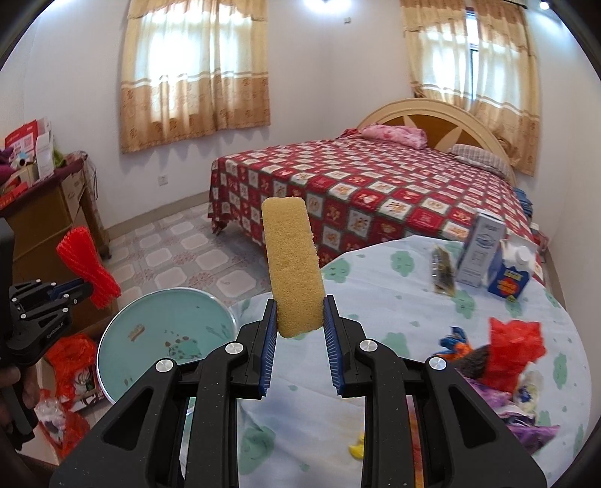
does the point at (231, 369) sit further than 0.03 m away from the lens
yes
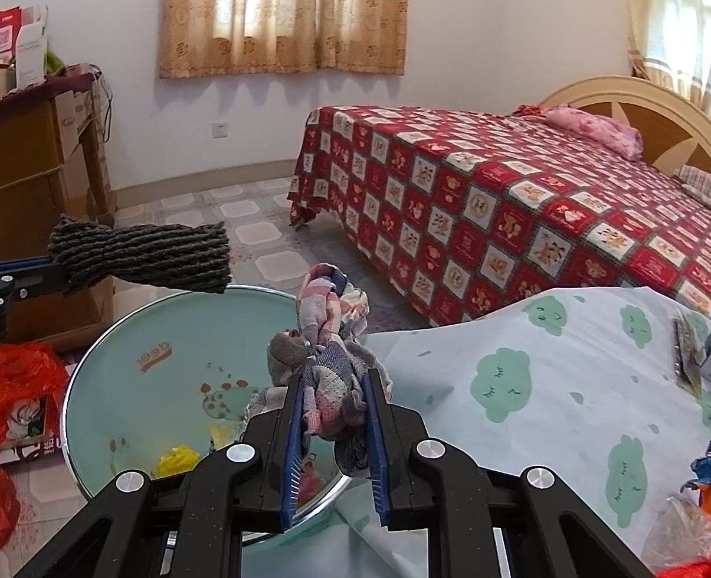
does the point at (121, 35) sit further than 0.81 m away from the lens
yes
